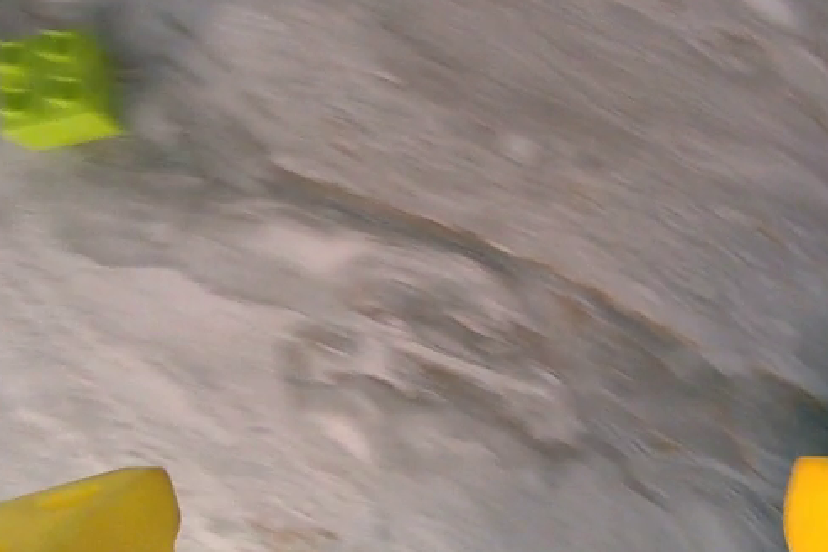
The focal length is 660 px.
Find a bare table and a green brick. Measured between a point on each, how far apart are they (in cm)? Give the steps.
Bare table: at (477, 268), depth: about 23.1 cm
Green brick: at (51, 88), depth: about 21.2 cm
Gap across the image: about 15.0 cm
Depth gap = 23.1 - 21.2 = 1.9 cm
Total distance = sqrt(gap across the image^2 + depth gap^2) = sqrt(15.0^2 + 1.9^2) = 15.1 cm
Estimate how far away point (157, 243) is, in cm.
22.7
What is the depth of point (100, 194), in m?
0.229
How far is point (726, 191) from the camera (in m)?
0.240
